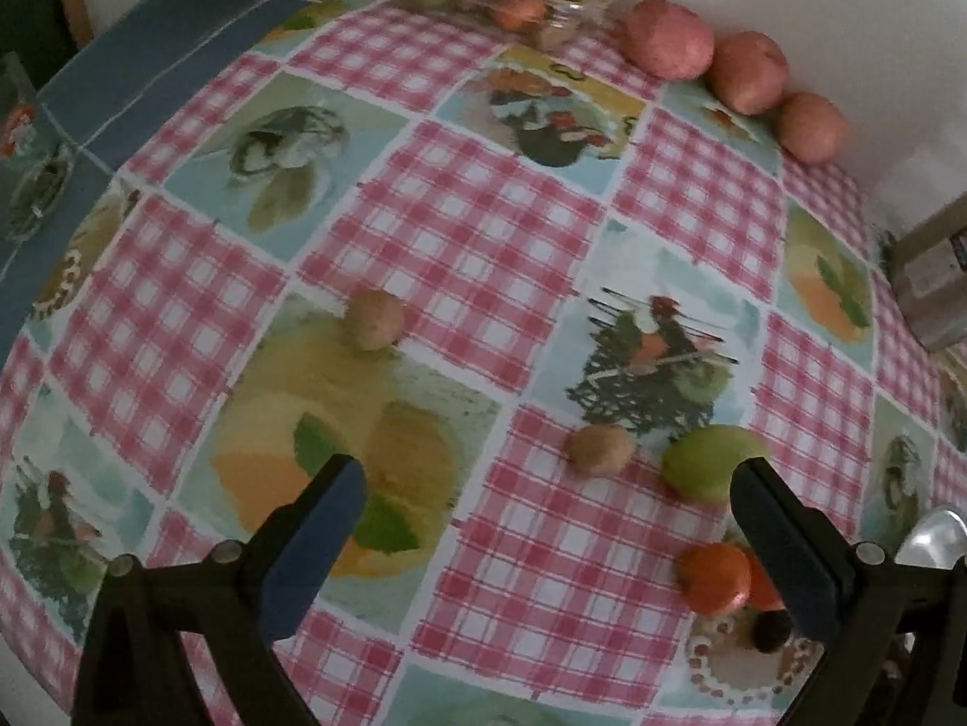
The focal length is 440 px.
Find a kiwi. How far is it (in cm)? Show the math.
Position in the image: (600, 450)
Edge pixels: (599, 423), (599, 477)
Size in the image = 477 - 423 = 54 px
Real size ~ 2.3 cm
Distance = focal length * real size / size in the image = 440 * 2.3 / 54 = 18.7 cm
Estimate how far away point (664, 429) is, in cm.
20.5
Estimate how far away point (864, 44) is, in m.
0.256
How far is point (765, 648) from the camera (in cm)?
16.5
